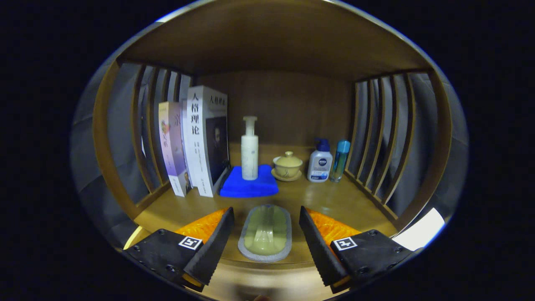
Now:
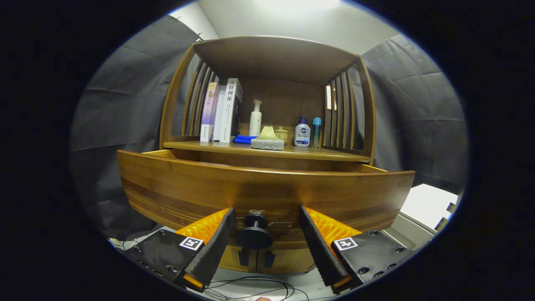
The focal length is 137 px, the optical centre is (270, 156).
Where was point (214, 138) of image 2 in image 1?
[193, 184]
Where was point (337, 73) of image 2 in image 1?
[385, 72]
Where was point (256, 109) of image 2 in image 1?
[249, 132]
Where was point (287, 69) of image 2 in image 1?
[297, 55]
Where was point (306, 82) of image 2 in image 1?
[326, 76]
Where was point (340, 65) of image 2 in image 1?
[394, 63]
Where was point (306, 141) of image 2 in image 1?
[325, 175]
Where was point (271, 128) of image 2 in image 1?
[269, 234]
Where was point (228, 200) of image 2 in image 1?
out of view
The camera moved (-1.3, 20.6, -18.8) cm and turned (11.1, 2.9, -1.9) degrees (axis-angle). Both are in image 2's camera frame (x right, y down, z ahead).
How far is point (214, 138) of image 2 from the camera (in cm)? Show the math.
Match in image 1: (193, 184)
Lens distortion: too large to triangulate
Depth by eye ≈ 46.1 cm
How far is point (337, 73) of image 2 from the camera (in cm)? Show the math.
Match in image 1: (385, 72)
Lens distortion: too large to triangulate
Depth by eye ≈ 41.3 cm
